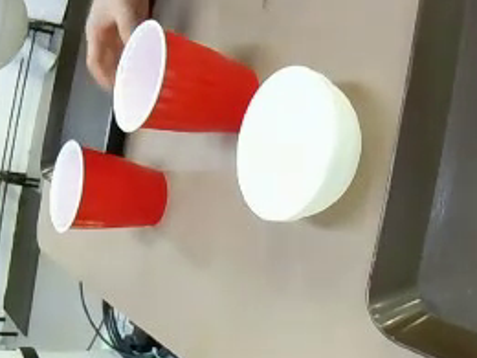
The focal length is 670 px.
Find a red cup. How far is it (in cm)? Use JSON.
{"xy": [177, 83], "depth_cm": 52.6}
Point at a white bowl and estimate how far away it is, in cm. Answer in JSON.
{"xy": [298, 155], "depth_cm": 45.2}
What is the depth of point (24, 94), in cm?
398.3
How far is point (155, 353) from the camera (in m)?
0.965
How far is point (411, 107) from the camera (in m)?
0.403
